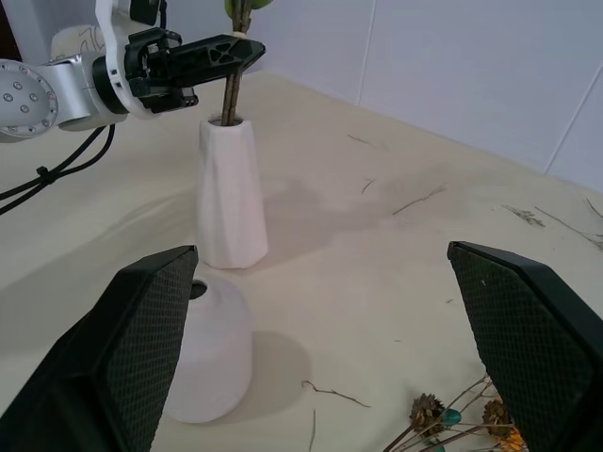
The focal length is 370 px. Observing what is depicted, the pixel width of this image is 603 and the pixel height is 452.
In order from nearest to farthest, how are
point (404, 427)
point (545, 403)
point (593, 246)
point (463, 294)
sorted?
point (545, 403) < point (463, 294) < point (404, 427) < point (593, 246)

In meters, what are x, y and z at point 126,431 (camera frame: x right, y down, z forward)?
(-0.028, 0.034, 0.061)

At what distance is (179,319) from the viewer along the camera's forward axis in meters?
0.088

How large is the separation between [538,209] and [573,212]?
0.049 meters

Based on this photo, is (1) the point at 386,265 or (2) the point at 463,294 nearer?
(2) the point at 463,294

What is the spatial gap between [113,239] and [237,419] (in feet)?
0.799

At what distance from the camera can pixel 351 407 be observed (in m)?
0.272

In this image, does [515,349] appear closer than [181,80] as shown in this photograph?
Yes

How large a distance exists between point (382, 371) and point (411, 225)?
8.62 inches

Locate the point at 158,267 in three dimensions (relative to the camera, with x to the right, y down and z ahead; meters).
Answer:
(-0.029, 0.009, 0.078)

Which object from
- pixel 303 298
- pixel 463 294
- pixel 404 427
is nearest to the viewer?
pixel 463 294

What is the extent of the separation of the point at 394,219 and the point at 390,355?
206 mm

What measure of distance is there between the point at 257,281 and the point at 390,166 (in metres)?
0.330

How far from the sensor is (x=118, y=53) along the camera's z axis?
10.38 inches

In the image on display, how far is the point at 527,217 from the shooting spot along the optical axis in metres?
0.502

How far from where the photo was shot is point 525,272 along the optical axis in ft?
0.240

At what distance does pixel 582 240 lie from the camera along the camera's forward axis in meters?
0.464

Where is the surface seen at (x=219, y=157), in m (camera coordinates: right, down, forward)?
(-0.065, -0.058, 0.316)

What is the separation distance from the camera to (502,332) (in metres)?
0.078

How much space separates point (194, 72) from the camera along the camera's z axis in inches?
10.26

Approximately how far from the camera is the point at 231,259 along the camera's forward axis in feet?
1.197

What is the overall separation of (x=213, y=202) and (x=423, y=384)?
23.2 cm

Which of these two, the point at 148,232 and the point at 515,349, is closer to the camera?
the point at 515,349
